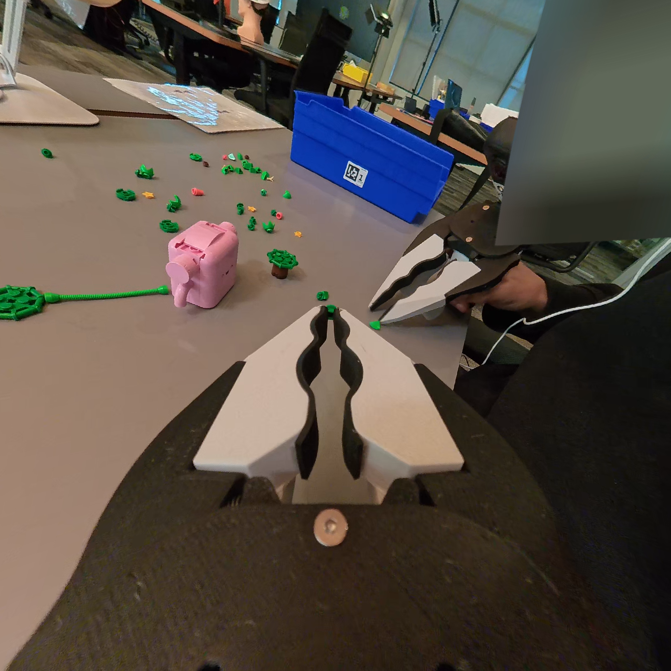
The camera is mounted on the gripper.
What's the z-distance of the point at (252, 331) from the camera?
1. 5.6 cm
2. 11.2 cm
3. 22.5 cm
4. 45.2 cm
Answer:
3.
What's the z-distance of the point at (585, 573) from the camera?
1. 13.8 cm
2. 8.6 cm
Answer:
1.
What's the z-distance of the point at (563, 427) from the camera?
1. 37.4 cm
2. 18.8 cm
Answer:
2.
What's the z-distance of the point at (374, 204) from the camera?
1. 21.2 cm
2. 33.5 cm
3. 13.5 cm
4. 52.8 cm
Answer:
4.
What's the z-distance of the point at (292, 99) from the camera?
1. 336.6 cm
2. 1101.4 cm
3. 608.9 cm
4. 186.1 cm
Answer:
4.
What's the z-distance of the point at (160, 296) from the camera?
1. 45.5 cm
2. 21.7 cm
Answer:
2.
